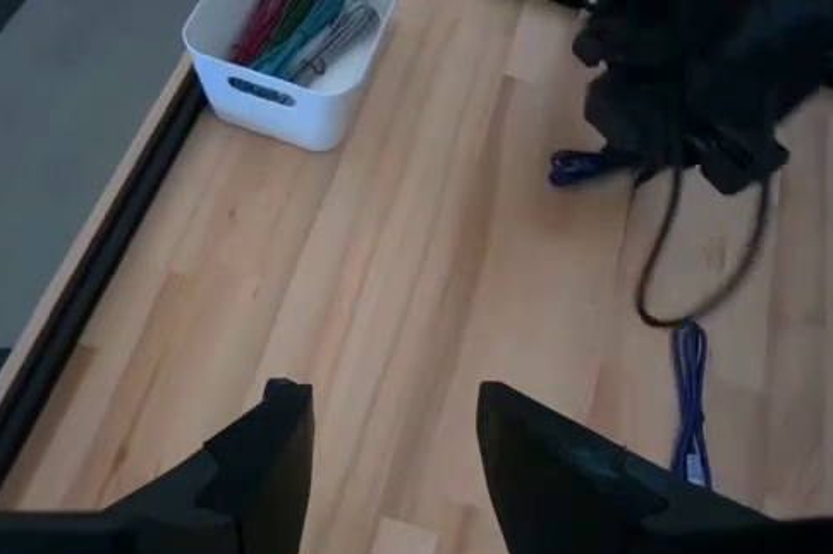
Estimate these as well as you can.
> Should the arm shift up or down, in the image from its camera, to be aimed at the white bin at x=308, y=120?
Up
> To get my fingers lined up with the white bin, which way and how far do I move sideways?
Left: 5.0 centimeters
> how far forward along the tool axis is the white bin relative to the finger tips
Around 37.5 centimeters
